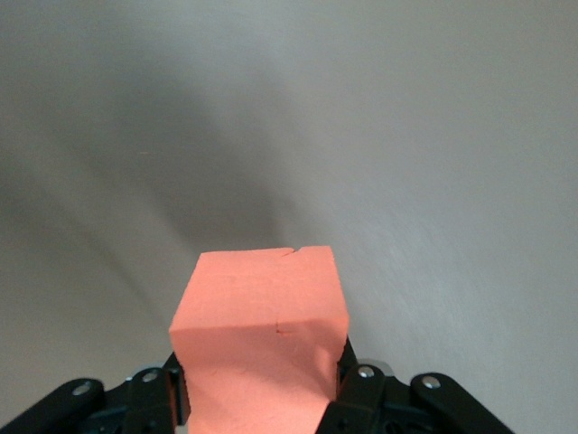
Measured from the camera, the spot at 181,265 is twenty-seven centimetres away.
Measured from the camera, the spot at 356,205 is twenty-six centimetres away.
Measured from the camera, the spot at 181,47 is twenty-five centimetres away.
Measured from the camera, the spot at 441,125 is twenty-five centimetres away.
Measured from the camera, the spot at 82,48 is twenty-five centimetres away.
Measured from the camera, the spot at 85,202 is twenty-seven centimetres away.
As far as I can tell, the spot at 289,312 is twelve centimetres from the camera.
